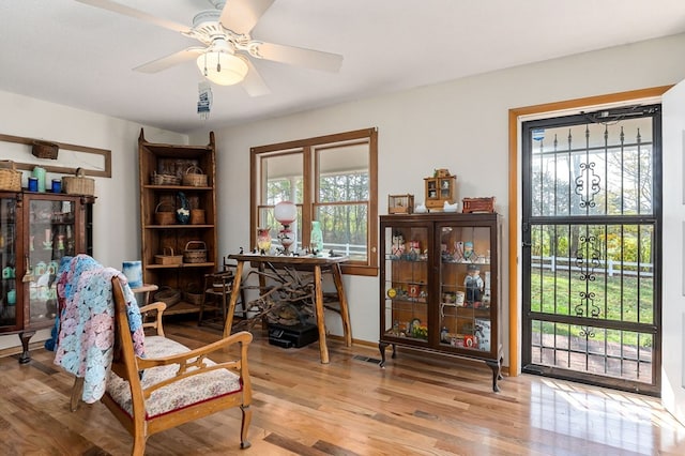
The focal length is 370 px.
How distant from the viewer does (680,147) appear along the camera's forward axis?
228cm

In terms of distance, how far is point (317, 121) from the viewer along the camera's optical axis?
4043 millimetres

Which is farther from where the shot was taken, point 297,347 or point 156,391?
point 297,347

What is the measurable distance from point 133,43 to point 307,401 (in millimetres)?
2759

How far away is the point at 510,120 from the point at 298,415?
273 centimetres

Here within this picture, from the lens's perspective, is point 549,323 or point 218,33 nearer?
point 218,33

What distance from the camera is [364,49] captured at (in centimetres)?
270

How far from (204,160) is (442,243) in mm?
3376

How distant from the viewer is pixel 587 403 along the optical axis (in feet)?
8.29

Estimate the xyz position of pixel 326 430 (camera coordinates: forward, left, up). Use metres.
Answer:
(2.20, 0.09, -1.20)

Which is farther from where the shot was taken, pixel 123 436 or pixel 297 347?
pixel 297 347

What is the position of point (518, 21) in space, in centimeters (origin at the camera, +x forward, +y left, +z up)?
(232, -110, 129)

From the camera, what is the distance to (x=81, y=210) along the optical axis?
12.3 feet

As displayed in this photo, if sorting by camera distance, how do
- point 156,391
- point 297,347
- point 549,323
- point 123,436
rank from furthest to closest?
1. point 297,347
2. point 549,323
3. point 123,436
4. point 156,391

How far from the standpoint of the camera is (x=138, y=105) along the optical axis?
392 centimetres

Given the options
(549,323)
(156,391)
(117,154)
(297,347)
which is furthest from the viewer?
(117,154)

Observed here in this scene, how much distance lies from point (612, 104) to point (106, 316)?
3.45m

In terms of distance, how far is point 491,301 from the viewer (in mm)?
2801

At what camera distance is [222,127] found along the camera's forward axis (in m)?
4.86

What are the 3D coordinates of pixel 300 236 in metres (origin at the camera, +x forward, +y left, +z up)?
(4.27, 0.48, -0.09)

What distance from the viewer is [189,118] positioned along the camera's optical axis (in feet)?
14.5

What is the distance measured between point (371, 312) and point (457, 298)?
1.00 meters

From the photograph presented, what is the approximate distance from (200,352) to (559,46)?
3.05 metres
